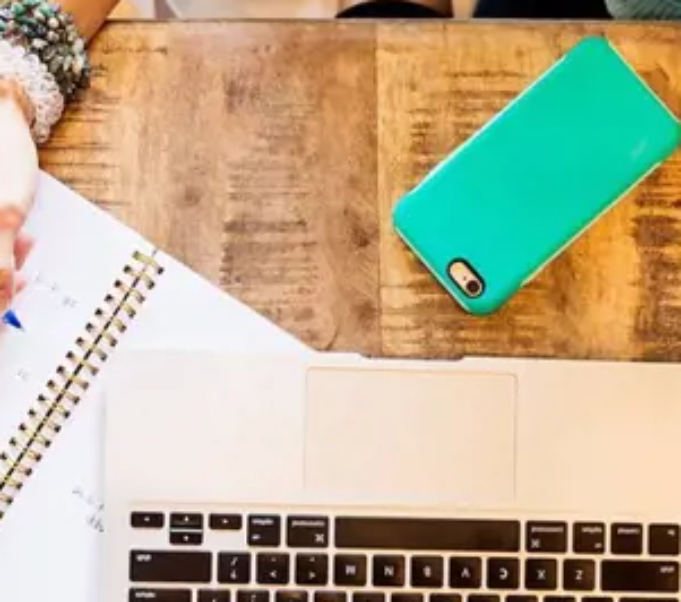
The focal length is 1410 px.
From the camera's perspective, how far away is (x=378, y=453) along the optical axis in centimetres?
78

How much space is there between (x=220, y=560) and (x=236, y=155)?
231 mm

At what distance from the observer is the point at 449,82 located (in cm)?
82

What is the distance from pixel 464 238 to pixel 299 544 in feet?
0.64

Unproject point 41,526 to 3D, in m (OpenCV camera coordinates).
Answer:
(-0.17, 0.13, 0.78)

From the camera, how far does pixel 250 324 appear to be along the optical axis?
2.62ft

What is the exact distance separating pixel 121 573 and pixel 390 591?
15 centimetres

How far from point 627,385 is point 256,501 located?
219 millimetres

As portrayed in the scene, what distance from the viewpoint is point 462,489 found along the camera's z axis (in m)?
0.78

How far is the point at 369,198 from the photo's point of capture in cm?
81

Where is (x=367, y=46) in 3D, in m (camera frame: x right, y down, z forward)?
(0.02, -0.14, 0.82)

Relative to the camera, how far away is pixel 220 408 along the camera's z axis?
2.55 feet

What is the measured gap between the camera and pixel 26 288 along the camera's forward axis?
0.79 m

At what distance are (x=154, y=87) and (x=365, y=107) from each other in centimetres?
12

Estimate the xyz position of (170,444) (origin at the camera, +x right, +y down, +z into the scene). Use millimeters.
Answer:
(-94, 79, 772)

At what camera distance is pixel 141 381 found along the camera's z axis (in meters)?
0.78

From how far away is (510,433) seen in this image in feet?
2.58

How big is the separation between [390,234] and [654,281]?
155mm
